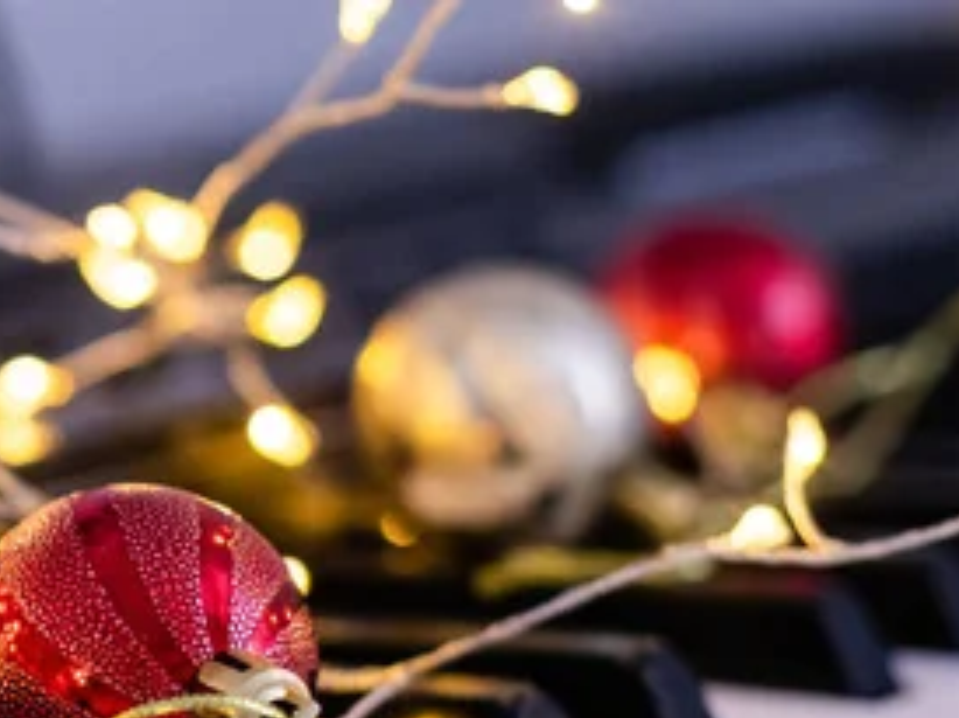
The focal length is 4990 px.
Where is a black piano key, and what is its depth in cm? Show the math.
Location: (680, 614)
Endpoints: (316, 579), (883, 642)
Apparent size = √((883 − 316)² + (642 − 579)²) = 570 px
Actual size ≈ 7.6 cm
Depth = focal length × actual size ÷ apparent size = 4990 × 7.6 ÷ 570 = 66.5 cm
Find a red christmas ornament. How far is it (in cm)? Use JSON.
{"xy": [127, 653], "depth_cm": 54.2}
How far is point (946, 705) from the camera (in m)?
0.652
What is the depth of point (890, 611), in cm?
68.9
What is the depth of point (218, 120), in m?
0.862
